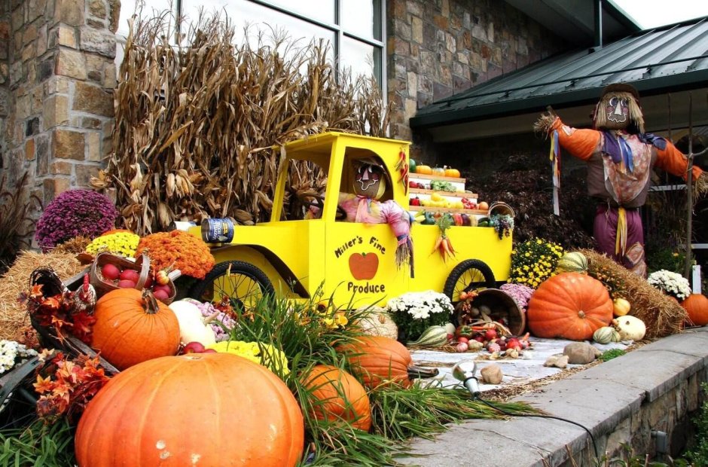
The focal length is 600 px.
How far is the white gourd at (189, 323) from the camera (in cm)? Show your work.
Edge pixels: (187, 300), (202, 345)
Actual size ≈ 23.0 cm
Size in the image = √((202 − 187)² + (345 − 300)²) = 47 px
Depth = focal length × actual size ÷ size in the image = 600 × 23.0 ÷ 47 = 293.6 cm
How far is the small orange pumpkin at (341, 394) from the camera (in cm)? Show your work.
Edge pixels: (311, 369), (368, 430)
Actual size ≈ 34.9 cm
Size in the image = √((368 − 311)² + (430 − 369)²) = 83 px
Depth = focal length × actual size ÷ size in the image = 600 × 34.9 ÷ 83 = 252.3 cm
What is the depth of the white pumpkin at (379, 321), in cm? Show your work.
Edge pixels: (357, 320), (397, 327)
Actual size ≈ 30.7 cm
Size in the image = √((397 − 357)² + (327 − 320)²) = 41 px
Depth = focal length × actual size ÷ size in the image = 600 × 30.7 ÷ 41 = 449.3 cm
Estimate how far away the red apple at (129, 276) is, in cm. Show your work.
Edge pixels: (120, 274), (139, 276)
Actual size ≈ 9.9 cm
Size in the image = √((139 − 120)² + (276 − 274)²) = 19 px
Depth = focal length × actual size ÷ size in the image = 600 × 9.9 ÷ 19 = 312.6 cm
